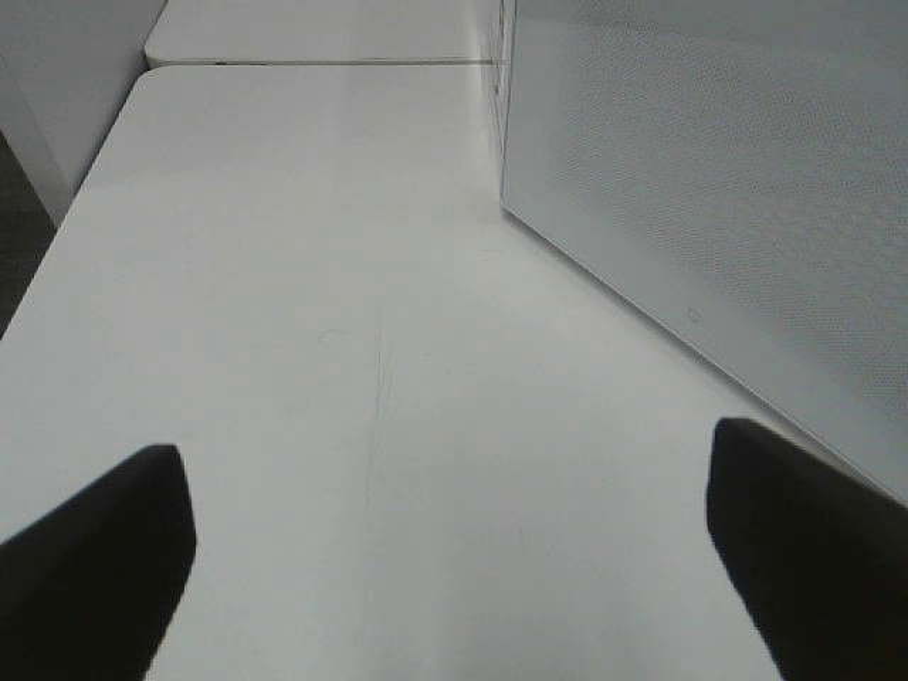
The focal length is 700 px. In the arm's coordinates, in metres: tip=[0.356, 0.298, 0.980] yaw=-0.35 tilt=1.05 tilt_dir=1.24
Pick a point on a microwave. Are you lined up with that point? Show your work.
Microwave: pixel (707, 149)
Where the gripper would land if lowered straight down: below the image
Error right in the image ≈ 0.136 m
Error up in the image ≈ 0.252 m
Image right, in the arm's axes = (cos(yaw), sin(yaw)) = (cos(-0.35), sin(-0.35)) = (0.939, -0.343)
Image up, in the arm's axes = (-sin(yaw), cos(yaw)) = (0.343, 0.939)
Move = error right × image right + error up × image up = 0.136 × (0.939, -0.343) + 0.252 × (0.343, 0.939) = (0.214, 0.190) m
Goal = tip + move = (0.356, 0.298) + (0.214, 0.190) = (0.570, 0.488) m
Length of the move = √(0.214² + 0.190²) = 0.286 m
Lined up (within 0.02 m)? 0.286 ≥ 0.02, so no
